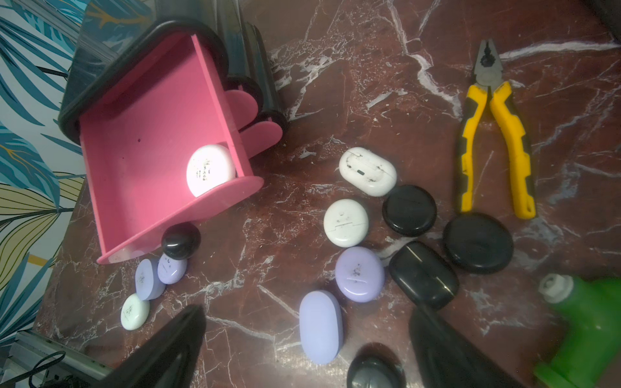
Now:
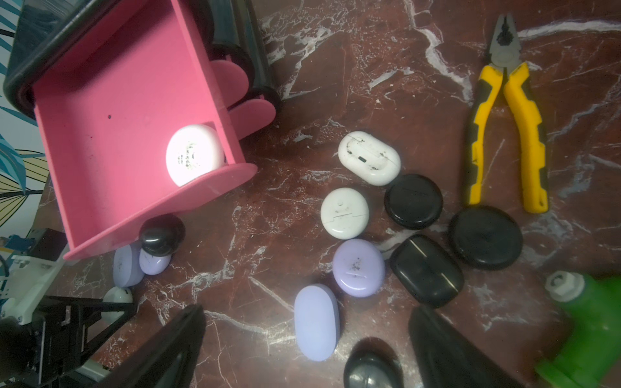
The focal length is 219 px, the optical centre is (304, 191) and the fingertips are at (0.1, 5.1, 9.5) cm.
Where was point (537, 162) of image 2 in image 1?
[523, 171]
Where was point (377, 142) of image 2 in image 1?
[374, 157]
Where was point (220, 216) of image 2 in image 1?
[232, 228]
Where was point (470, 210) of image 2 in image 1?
[463, 217]
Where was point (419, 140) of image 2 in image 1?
[413, 154]
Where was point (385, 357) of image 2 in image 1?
[387, 361]
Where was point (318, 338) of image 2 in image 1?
[321, 342]
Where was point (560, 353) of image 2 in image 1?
[556, 355]
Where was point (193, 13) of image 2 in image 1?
[211, 52]
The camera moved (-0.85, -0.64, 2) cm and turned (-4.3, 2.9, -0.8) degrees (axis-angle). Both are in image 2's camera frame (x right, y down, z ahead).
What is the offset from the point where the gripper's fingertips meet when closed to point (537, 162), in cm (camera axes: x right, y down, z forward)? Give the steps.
In image 1: (523, 171)
Lens distortion: small
Without the rotation = (523, 171) rotated by (4.3, -2.9, 0.8) degrees = (504, 159)
Parallax in x = 504 - 537 = -33 px
Pixels from centre = 504 - 304 = 200 px
Depth = (focal length * move right - pixels from centre * move ahead) / parallax = (219 * (-0.85) - 200 * 2) / (-33) = (-186.15 - 400) / (-33) = -586.15 / (-33) = 17.8 cm
Right of the camera ≈ 19.1 cm
Down from the camera ≈ -2.2 cm
Offset = (right, down, depth) - fingertips = (19.1, -2.2, 17.8) - (0.1, 5.1, 9.5) = (19.0, -7.3, 8.3) cm
Is that point where the fingertips would close? no
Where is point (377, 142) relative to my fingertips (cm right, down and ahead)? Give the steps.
In image 1: (374, 157)
Lens distortion: small
Without the rotation = (374, 157) rotated by (4.3, -2.9, 0.8) degrees = (363, 141)
Parallax in x = 363 - 377 = -14 px
Pixels from centre = 363 - 304 = 59 px
Depth = (focal length * move right - pixels from centre * move ahead) / parallax = (219 * (-0.85) - 59 * 2) / (-14) = (-186.15 - 118) / (-14) = -304.15 / (-14) = 21.7 cm
Right of the camera ≈ 7.3 cm
Down from the camera ≈ -4.5 cm
Offset = (right, down, depth) - fingertips = (7.3, -4.5, 21.7) - (0.1, 5.1, 9.5) = (7.2, -9.6, 12.2) cm
Is that point where the fingertips would close? no
